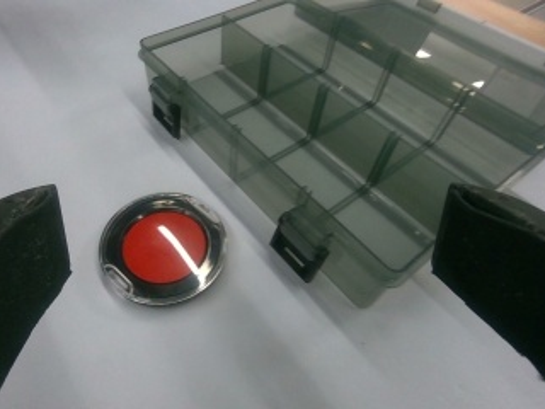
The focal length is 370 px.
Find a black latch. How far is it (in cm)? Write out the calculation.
Pixel: (304, 253)
Edges: (279, 224), (319, 266)
Size in pixels = sqrt((319 - 279)^2 + (266 - 224)^2) = 58 px
Physical size: about 2.5 cm
Distance from the camera = focal length * physical size / size in pixels = 370 * 2.5 / 58 = 15.9 cm
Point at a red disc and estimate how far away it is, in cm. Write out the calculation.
Pixel: (164, 241)
Edges: (123, 247), (206, 247)
Size in pixels = 206 - 123 = 83 px
Physical size: about 4.1 cm
Distance from the camera = focal length * physical size / size in pixels = 370 * 4.1 / 83 = 18.3 cm
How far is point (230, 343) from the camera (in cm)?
16.0
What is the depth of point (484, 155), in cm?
21.5
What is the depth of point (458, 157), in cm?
22.7
